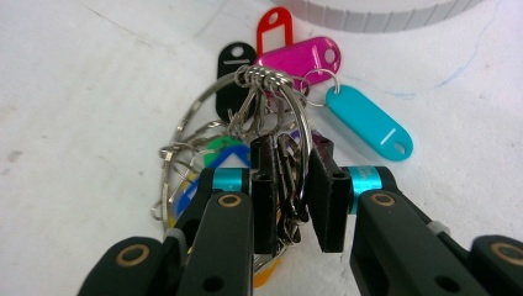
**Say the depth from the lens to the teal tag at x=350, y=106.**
About 5.1 in from the camera.

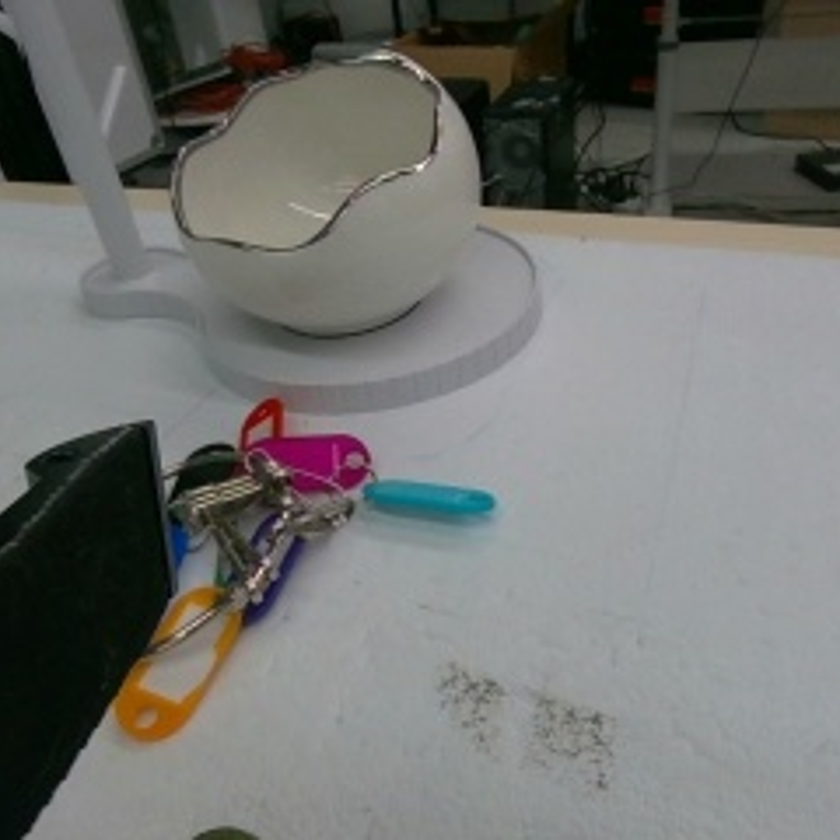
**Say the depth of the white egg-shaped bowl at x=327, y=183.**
About 15.0 in from the camera.

